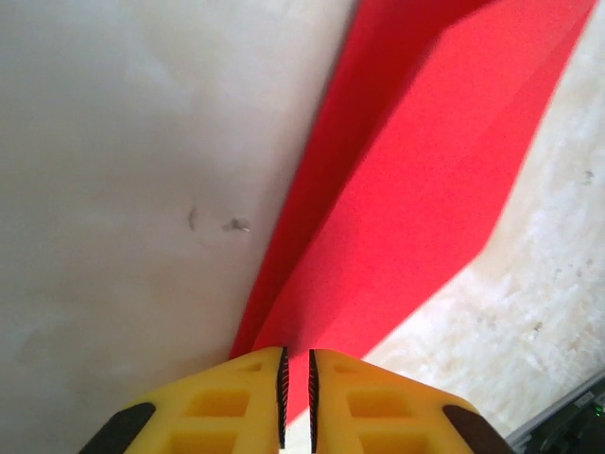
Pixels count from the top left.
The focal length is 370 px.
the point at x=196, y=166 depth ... 70 mm
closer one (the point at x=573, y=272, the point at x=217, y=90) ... The point at x=217, y=90
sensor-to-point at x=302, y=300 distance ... 94 mm
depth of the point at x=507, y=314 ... 184 mm
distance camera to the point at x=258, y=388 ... 70 mm
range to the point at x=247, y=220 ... 81 mm
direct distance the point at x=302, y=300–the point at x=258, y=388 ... 28 mm
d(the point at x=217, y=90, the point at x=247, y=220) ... 27 mm
